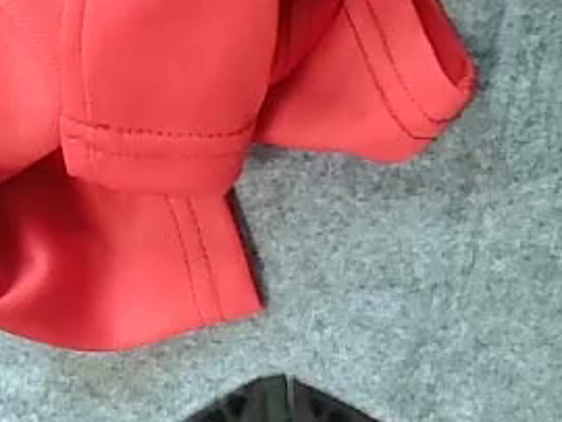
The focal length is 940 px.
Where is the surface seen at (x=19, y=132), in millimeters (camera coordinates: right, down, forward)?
(-66, -20, 246)

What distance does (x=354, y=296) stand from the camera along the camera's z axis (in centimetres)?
26.3

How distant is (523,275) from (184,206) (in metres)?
0.097

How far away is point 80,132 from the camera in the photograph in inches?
9.22

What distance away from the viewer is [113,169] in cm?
23.7

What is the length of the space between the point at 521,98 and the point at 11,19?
13.0cm

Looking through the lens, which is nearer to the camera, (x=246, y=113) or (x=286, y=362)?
(x=246, y=113)

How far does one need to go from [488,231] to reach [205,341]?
89 millimetres

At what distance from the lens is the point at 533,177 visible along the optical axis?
0.815ft

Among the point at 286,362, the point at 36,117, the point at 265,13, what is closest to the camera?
the point at 265,13

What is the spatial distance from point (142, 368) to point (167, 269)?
34 millimetres

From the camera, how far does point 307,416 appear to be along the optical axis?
0.417 ft

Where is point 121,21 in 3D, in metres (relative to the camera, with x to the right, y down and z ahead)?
(-0.036, -0.043, 0.218)

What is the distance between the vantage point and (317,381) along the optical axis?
0.267 metres

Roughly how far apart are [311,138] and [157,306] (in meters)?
0.068

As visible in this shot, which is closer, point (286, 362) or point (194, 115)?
point (194, 115)

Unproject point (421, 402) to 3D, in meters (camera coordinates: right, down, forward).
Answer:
(0.039, 0.054, 0.259)

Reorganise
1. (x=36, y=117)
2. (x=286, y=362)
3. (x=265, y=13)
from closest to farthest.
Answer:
(x=265, y=13)
(x=36, y=117)
(x=286, y=362)

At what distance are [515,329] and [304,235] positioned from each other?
0.064 m

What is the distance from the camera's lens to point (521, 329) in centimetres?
25.0

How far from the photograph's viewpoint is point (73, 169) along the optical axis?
24.3 cm

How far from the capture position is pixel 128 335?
10.62 inches

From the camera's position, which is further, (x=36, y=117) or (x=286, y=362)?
(x=286, y=362)
